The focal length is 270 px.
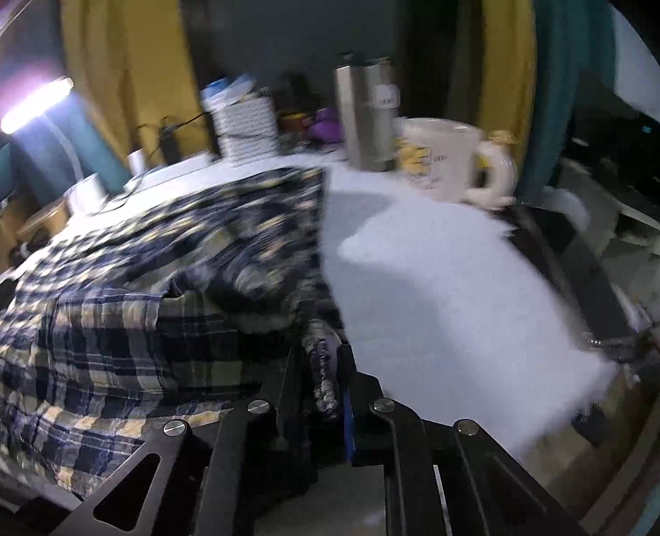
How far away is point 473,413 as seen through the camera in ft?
0.336

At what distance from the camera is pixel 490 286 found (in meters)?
0.167

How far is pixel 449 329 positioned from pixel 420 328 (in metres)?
0.018

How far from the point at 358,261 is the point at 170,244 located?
151 mm

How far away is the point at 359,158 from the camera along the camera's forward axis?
0.341 meters

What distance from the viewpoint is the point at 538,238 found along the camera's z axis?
182 millimetres

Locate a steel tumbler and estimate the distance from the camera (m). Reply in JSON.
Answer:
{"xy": [366, 117], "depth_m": 0.298}

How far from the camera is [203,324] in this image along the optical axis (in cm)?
11.4

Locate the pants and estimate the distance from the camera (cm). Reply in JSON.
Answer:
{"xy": [125, 318], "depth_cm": 10.9}

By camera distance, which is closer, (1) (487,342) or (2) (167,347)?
(2) (167,347)

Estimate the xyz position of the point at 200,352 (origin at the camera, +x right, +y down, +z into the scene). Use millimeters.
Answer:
(-62, 40, 113)

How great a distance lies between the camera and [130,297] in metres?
0.116

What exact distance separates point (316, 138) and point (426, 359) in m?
0.428

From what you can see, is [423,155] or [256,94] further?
[256,94]

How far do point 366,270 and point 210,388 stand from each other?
0.125 metres

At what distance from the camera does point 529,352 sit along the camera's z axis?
0.405ft

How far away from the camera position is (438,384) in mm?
117

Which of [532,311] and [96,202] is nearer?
[532,311]

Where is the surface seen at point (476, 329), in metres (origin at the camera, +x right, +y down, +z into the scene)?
(0.088, 0.035, 0.141)
